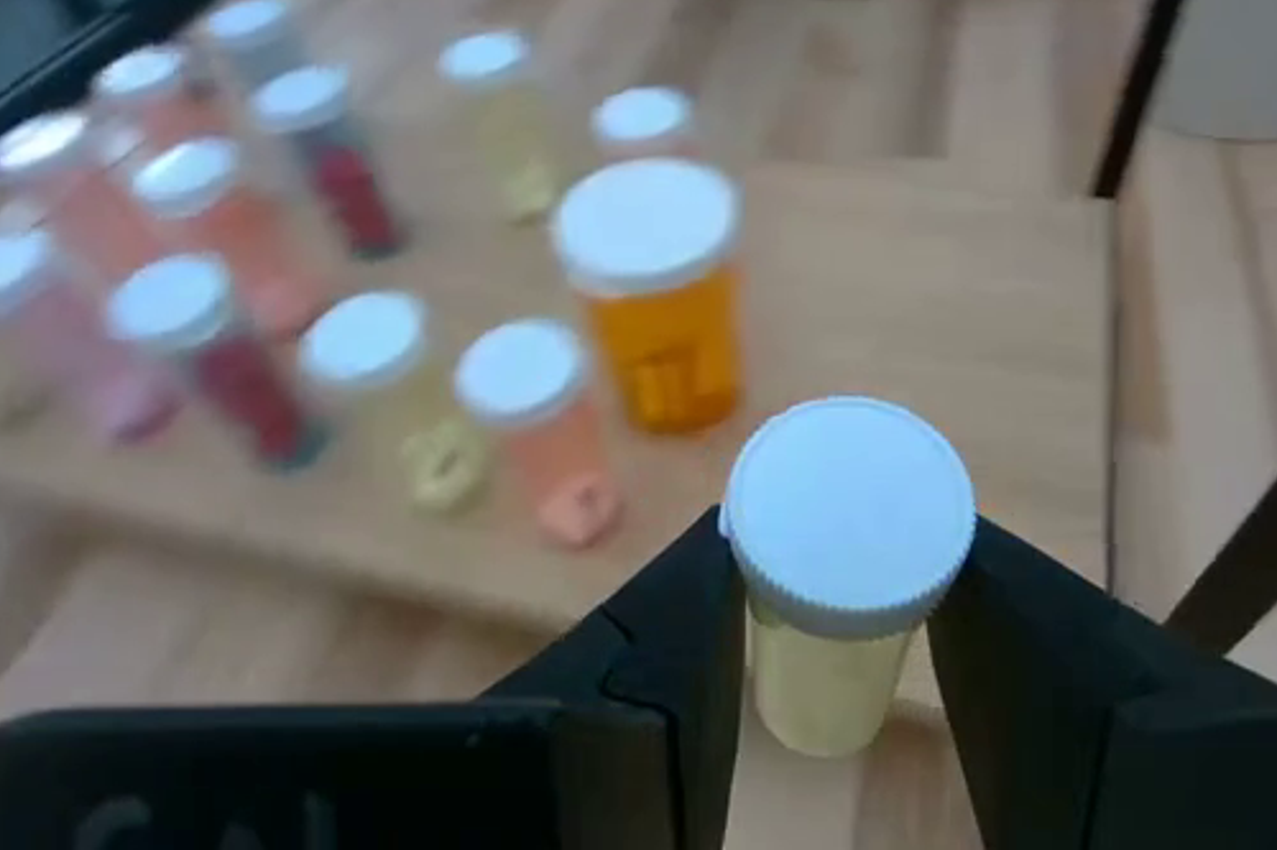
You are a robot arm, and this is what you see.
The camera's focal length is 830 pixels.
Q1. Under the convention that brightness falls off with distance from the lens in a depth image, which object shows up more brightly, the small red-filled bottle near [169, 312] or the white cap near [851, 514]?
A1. the white cap

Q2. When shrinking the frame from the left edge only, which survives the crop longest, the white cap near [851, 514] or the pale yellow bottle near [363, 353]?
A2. the white cap

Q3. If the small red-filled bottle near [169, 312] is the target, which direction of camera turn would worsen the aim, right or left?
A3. right

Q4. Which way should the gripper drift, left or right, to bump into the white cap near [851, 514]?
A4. right

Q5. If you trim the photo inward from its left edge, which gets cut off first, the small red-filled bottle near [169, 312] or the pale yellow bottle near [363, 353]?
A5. the small red-filled bottle

